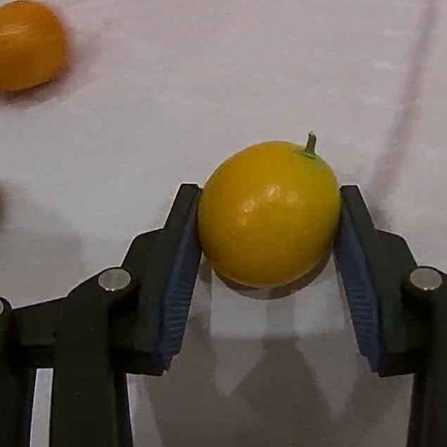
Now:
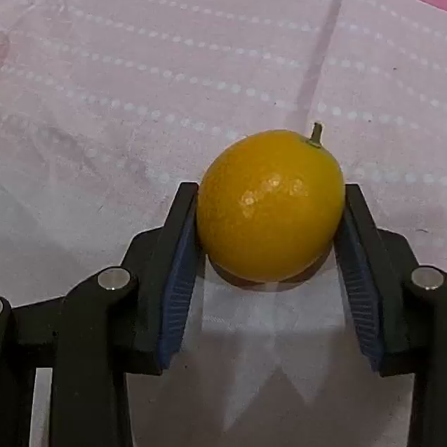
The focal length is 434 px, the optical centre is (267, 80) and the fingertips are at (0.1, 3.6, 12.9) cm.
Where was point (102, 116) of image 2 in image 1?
[205, 119]
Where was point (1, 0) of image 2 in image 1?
out of view
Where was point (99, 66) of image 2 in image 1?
[195, 69]
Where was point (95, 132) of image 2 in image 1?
[199, 136]
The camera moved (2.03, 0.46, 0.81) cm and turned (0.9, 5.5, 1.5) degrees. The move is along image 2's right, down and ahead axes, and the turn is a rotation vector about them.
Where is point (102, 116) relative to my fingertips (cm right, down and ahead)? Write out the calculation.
In image 1: (205, 119)
Lens distortion: too large to triangulate
Depth by eye ≈ 14.4 cm
Right of the camera ≈ -5.8 cm
Down from the camera ≈ 1.2 cm
From the fingertips = (right, down, depth) − fingertips = (-5.8, 1.2, 14.4) − (0.1, 3.6, 12.9) = (-5.9, -2.4, 1.5) cm
If I closed now, would that point be between the fingertips? no
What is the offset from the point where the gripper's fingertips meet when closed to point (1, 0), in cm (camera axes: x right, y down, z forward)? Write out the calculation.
In image 1: out of view, so can't triangulate
Depth by eye ≈ 18.7 cm
Right of the camera ≈ -13.4 cm
Down from the camera ≈ -4.1 cm
From the fingertips = (right, down, depth) − fingertips = (-13.4, -4.1, 18.7) − (0.1, 3.6, 12.9) = (-13.5, -7.7, 5.8) cm
If I closed now, would that point be between the fingertips? no
